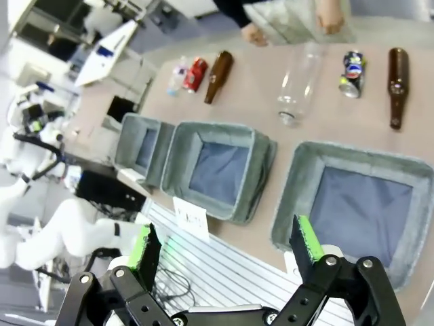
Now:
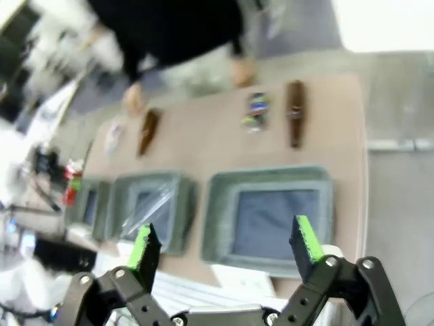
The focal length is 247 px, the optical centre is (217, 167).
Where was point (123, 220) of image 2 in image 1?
[183, 170]
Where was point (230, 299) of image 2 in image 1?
[284, 279]
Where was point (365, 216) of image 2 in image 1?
out of view
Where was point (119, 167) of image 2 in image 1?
[183, 111]
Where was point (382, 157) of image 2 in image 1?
out of view
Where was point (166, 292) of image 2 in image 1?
[216, 255]
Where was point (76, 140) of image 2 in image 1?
[136, 75]
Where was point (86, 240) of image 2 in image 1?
[136, 184]
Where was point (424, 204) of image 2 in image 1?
out of view
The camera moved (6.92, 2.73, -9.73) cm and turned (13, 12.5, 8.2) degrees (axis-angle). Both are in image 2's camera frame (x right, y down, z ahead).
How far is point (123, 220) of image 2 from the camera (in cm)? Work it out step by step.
Same point in image 1: (183, 170)
Lens distortion: too large to triangulate
Depth by eye ≈ 79.8 cm
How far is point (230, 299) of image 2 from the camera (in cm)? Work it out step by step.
Same point in image 1: (284, 279)
Lens distortion: too large to triangulate
Depth by eye ≈ 65.4 cm
